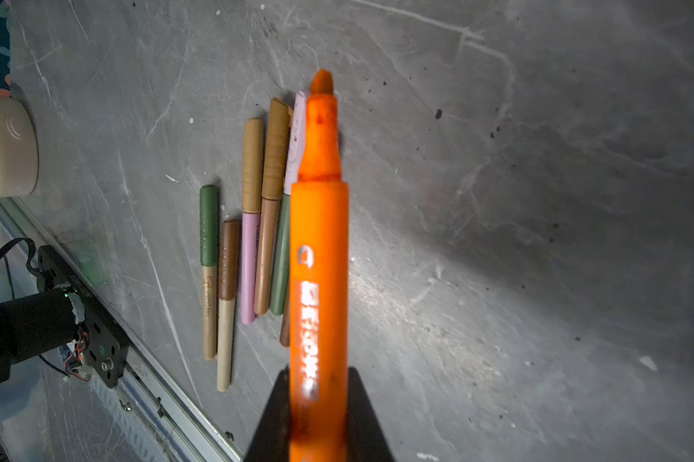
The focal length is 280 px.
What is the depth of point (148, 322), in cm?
28.9
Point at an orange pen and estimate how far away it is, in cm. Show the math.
Location: (319, 263)
Endpoints: (289, 275), (348, 276)
Apparent span = sqrt((348 - 289)^2 + (276 - 275)^2) = 59 px
Actual span ≈ 1.4 cm
Distance = focal length * actual span / apparent span = 280 * 1.4 / 59 = 6.6 cm
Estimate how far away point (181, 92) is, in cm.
22.4
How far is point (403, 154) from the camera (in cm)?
15.0
